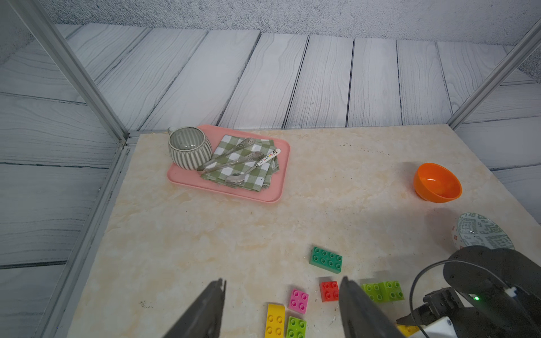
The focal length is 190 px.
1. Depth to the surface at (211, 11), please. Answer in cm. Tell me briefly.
Around 40.0 cm.
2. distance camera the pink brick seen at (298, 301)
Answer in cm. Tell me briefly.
Maybe 35.1 cm.
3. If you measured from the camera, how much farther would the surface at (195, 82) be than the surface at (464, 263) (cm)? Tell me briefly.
by 27.6 cm
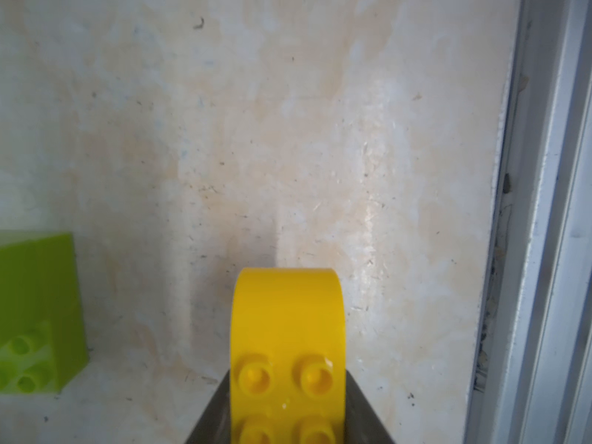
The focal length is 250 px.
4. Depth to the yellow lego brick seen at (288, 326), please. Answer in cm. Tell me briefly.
Around 6.3 cm.
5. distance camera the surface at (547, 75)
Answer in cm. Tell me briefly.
Maybe 12.4 cm.
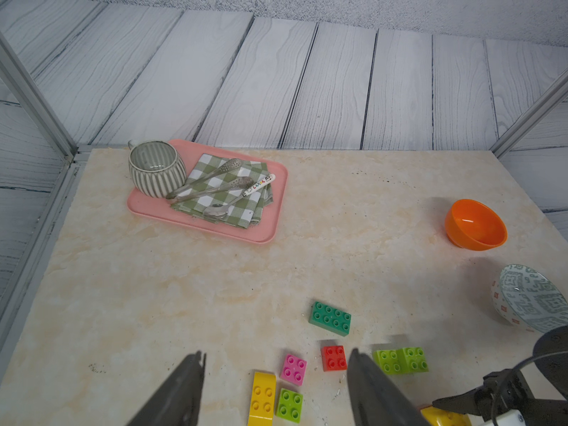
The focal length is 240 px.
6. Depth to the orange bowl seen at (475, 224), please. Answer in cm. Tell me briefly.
Around 53.3 cm.
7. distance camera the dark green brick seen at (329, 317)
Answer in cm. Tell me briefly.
Maybe 38.4 cm.
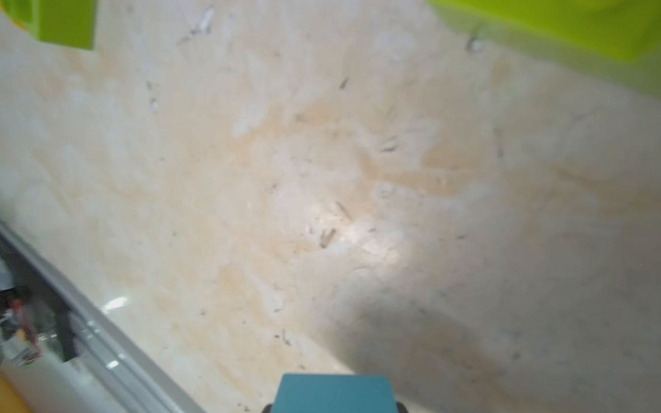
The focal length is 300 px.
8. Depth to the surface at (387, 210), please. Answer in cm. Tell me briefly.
Around 8.3 cm.
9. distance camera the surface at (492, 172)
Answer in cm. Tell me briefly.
Maybe 6.8 cm.
